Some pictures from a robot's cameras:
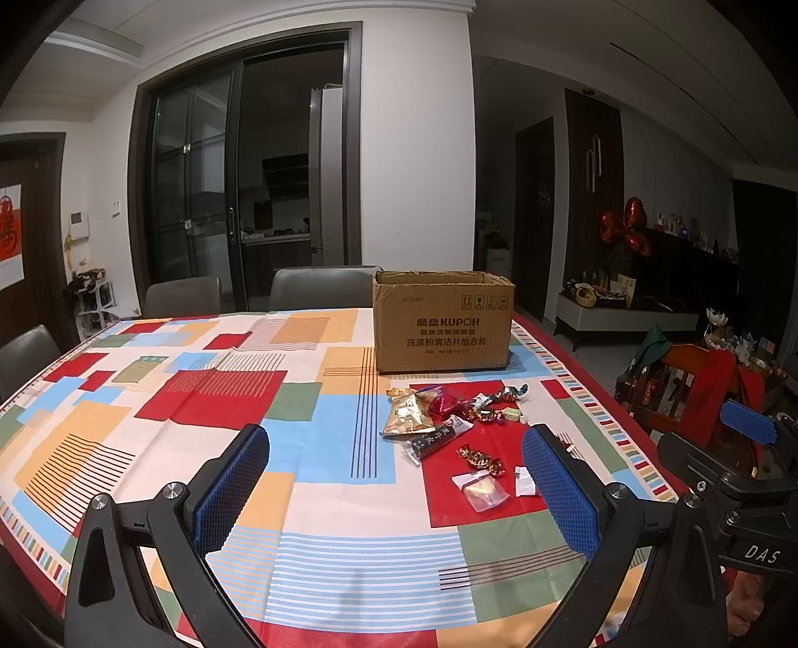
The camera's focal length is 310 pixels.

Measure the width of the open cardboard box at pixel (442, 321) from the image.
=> about 9.1 in
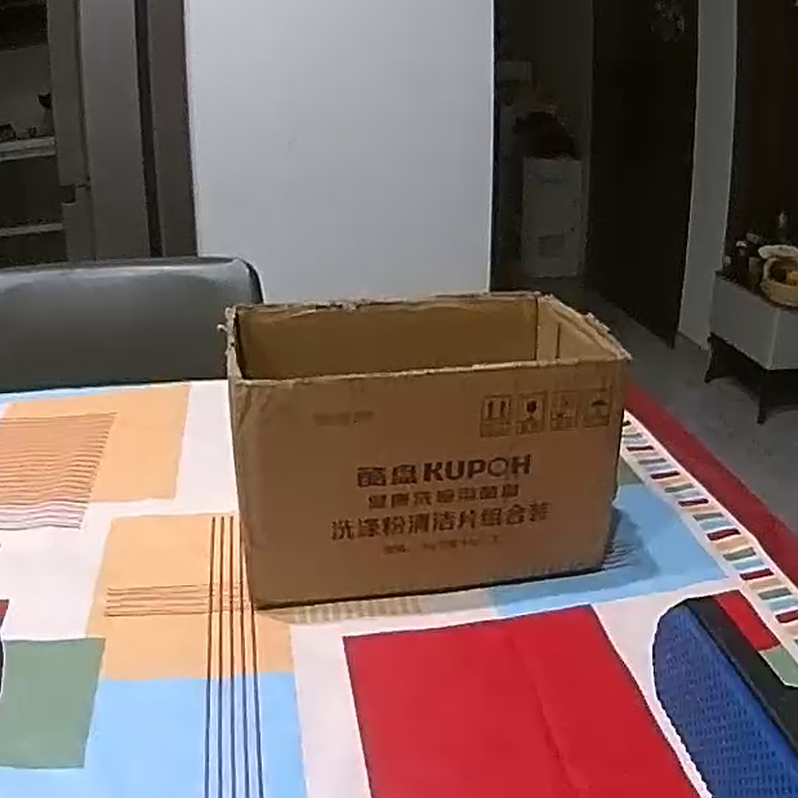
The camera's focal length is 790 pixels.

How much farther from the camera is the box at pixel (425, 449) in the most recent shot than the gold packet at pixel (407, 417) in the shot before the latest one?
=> 2.9 in
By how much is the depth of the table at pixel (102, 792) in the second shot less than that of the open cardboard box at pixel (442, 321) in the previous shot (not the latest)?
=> 5.8 in
